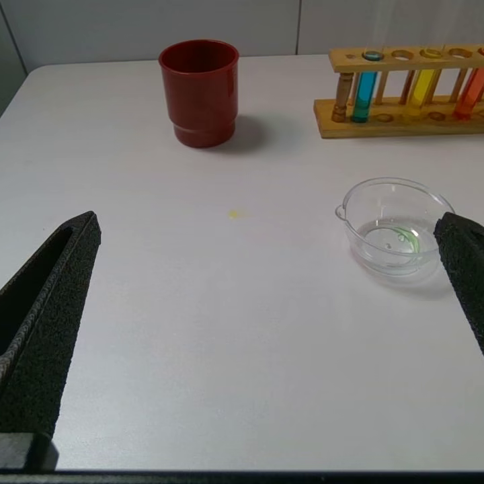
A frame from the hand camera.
If I put my fingers on the right side of the red cup, from the camera's view, are they between the red cup and the blue tube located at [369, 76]?
yes

If the red cup were pushed straight toward the blue tube, which way would it move from the camera's view, left or right?
right

